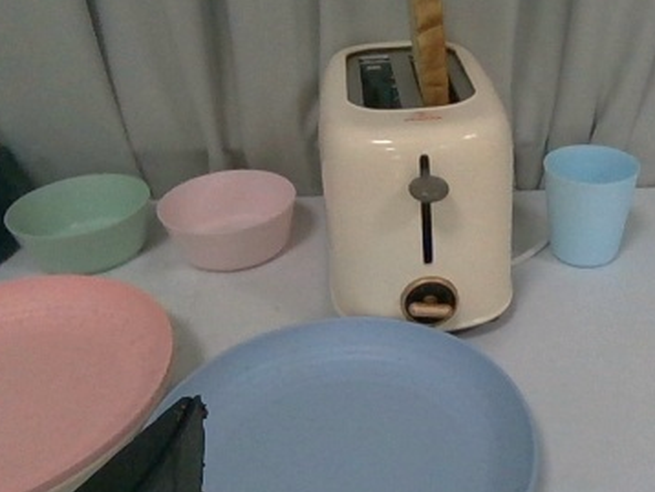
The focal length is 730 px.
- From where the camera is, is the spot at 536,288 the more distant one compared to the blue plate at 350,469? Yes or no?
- yes
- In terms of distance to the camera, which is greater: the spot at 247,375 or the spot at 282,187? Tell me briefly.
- The spot at 282,187 is further away.
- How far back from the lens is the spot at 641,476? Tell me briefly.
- The camera is 40.5 cm from the spot at 641,476.
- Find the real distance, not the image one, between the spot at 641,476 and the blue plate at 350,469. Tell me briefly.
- That's roughly 17.0 cm.
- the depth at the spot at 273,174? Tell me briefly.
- The spot at 273,174 sits about 67.9 cm away.
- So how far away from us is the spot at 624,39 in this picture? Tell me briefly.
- That's 59.8 cm.
